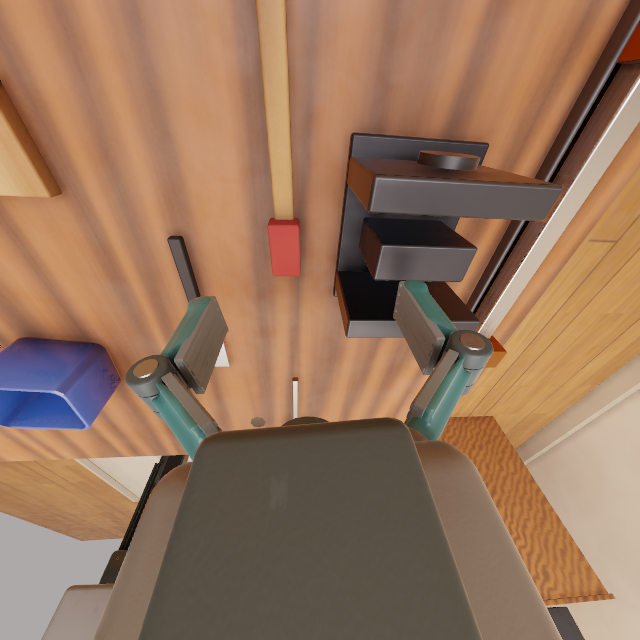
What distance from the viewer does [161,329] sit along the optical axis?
244 mm

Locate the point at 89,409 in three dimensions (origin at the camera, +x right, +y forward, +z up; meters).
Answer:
(-0.224, 0.237, -0.087)

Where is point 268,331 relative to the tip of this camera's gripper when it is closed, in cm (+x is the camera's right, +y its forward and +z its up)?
(-4.8, 11.8, -2.0)

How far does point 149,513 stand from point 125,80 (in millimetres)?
202

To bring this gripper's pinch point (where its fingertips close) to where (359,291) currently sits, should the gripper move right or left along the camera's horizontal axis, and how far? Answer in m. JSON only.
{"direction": "right", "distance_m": 0.035}

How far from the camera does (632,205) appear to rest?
921 mm

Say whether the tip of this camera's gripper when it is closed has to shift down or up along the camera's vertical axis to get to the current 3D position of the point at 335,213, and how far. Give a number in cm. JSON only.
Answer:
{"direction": "up", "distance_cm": 7.2}

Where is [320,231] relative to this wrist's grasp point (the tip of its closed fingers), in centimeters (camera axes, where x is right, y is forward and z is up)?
(0.6, 5.5, 6.2)

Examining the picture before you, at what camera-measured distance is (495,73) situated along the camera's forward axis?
140 mm

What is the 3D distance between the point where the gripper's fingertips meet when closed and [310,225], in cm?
8.3

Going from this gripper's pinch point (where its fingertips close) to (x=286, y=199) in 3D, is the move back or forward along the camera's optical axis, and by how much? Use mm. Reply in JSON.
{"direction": "forward", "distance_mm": 30}

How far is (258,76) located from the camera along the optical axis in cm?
13.5

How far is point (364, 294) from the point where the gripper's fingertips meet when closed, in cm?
5.8

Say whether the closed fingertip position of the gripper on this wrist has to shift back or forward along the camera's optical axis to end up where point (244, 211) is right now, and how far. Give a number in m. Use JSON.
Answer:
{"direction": "forward", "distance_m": 0.043}

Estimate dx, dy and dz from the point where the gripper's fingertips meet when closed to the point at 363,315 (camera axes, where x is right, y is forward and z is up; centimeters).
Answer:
(3.4, 2.2, -0.5)

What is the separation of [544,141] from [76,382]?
16.20 inches

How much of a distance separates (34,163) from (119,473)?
114.89 inches

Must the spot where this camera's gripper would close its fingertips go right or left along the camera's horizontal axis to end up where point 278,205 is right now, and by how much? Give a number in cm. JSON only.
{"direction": "left", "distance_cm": 2.3}

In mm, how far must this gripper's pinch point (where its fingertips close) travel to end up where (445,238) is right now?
96

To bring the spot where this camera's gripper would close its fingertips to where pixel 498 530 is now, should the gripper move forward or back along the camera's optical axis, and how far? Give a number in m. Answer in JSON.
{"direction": "back", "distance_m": 0.094}
